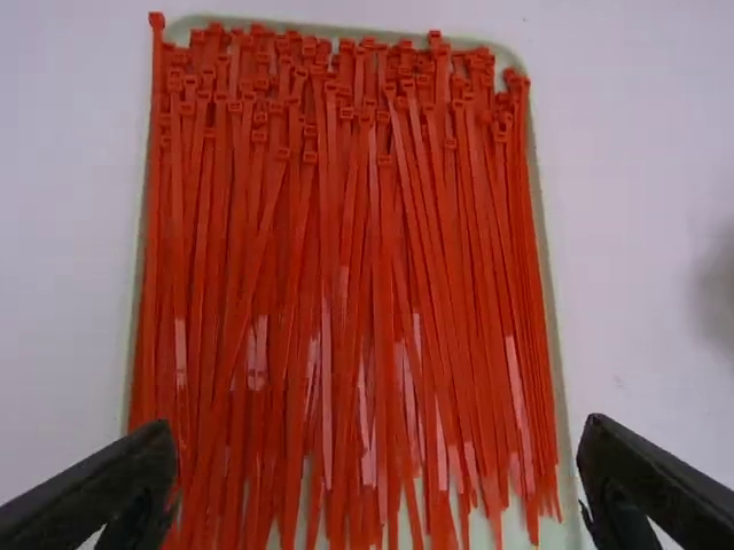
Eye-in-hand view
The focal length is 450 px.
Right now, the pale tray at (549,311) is 233 mm from the gripper tips.
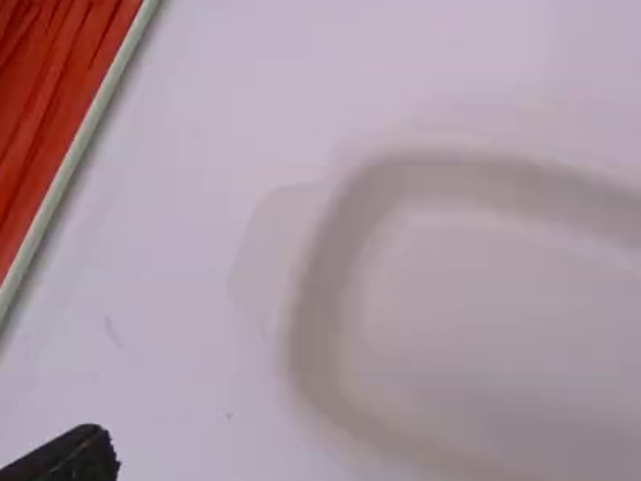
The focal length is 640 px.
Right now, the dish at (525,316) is 196 mm from the gripper tips.
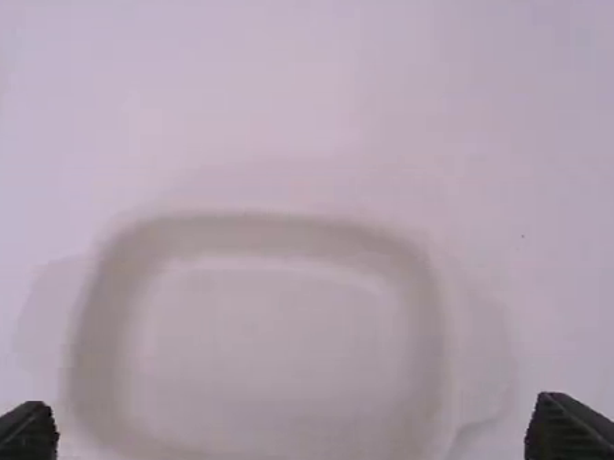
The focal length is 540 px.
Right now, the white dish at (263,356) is 200 mm from the gripper tips.
